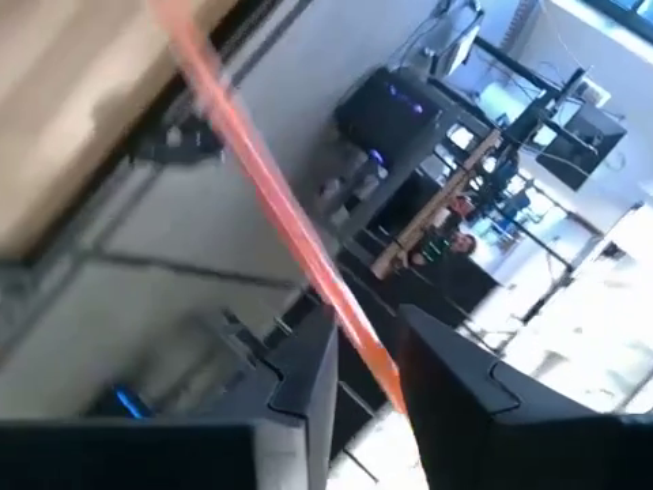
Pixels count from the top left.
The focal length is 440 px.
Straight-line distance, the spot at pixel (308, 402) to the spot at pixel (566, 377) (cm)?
Close to 398.6 centimeters.
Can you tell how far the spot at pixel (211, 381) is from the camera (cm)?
362.1 centimeters, roughly.
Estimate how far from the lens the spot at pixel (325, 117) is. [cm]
The spot at pixel (325, 117) sits about 269.6 centimeters away.
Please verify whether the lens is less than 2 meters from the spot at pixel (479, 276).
No
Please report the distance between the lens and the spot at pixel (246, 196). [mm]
Somewhere near 2794 millimeters.
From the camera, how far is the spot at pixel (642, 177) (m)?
Close to 3.207 meters.
